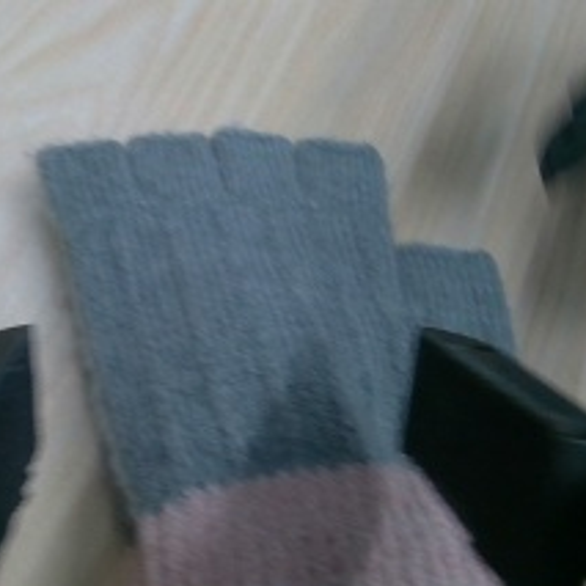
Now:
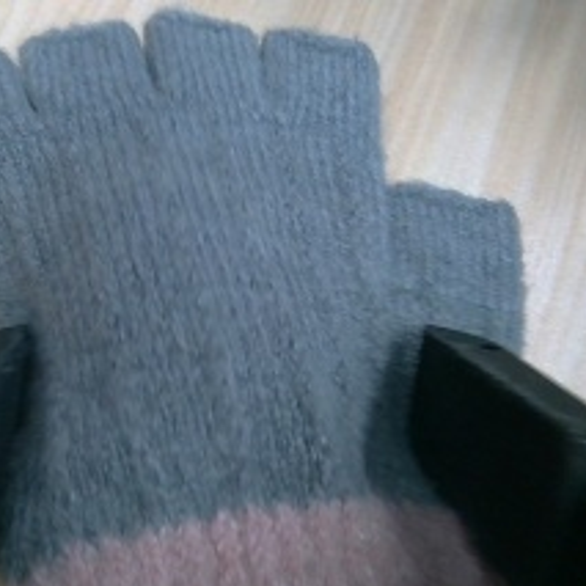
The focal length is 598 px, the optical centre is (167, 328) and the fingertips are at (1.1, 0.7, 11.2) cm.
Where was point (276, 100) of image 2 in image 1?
[308, 191]
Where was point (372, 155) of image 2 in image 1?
[382, 226]
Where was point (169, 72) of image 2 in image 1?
[232, 176]
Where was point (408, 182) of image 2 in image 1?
[409, 243]
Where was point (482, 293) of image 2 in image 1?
[476, 313]
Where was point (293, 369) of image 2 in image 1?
[326, 376]
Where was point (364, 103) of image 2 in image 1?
[374, 189]
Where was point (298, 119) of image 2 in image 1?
[325, 204]
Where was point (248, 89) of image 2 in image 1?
[288, 185]
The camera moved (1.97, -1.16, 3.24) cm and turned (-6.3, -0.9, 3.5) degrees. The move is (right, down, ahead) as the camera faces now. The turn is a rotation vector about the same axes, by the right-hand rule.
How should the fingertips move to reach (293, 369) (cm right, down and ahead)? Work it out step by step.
In image 1: (326, 376)
Lens distortion: small
With the camera's turn undone = (326, 376) rotated by (6.3, 0.9, -3.5) degrees = (336, 300)
Parallax in y = 300 - 369 = -69 px
Pixels from centre = 300 - 328 = -28 px
Depth = (focal length * move down - pixels from centre * move ahead) / parallax = (598 * (-1.16) - (-28) * 3.24) / (-69) = (-693.68 - (-90.72)) / (-69) = -602.96 / (-69) = 8.7 cm
Right of the camera = (x - centre x) * depth / focal length = (293 - 167) * 8.7 / 598 = 1.8 cm
Down from the camera = (y - centre y) * depth / focal length = (369 - 328) * 8.7 / 598 = 0.6 cm
From the fingertips = (right, down, depth) - fingertips = (1.8, 0.6, 8.7) - (1.1, 0.7, 11.2) = (0.7, -0.1, -2.5) cm
Would closing now pinch that exact spot? yes
